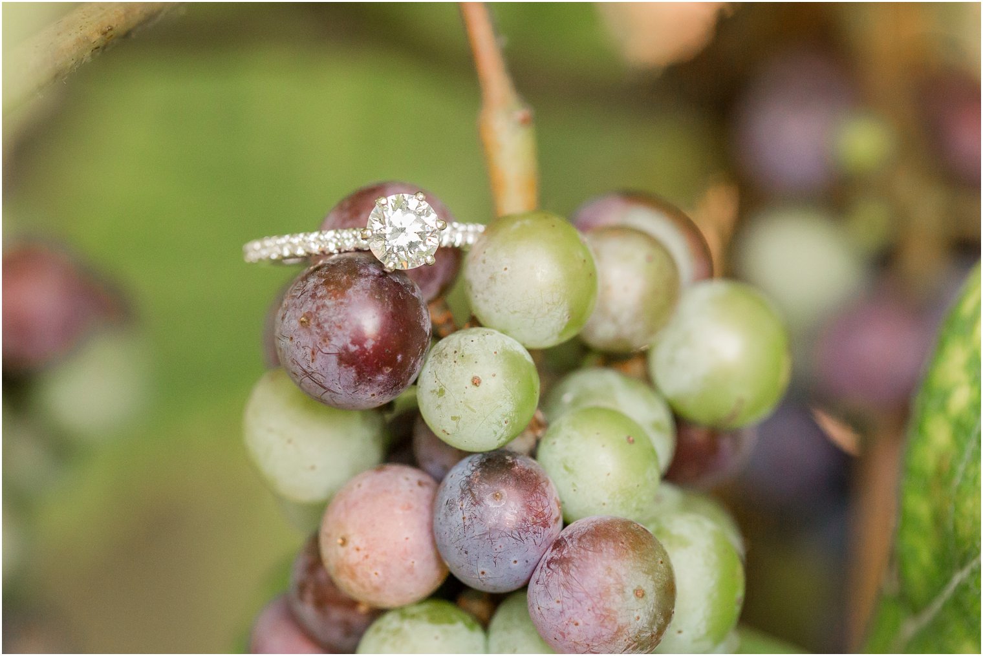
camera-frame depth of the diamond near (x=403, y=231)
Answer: Maybe 9.0 centimeters.
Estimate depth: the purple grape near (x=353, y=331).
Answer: It's roughly 8.6 centimeters from the lens.
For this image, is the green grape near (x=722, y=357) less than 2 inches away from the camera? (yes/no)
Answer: no
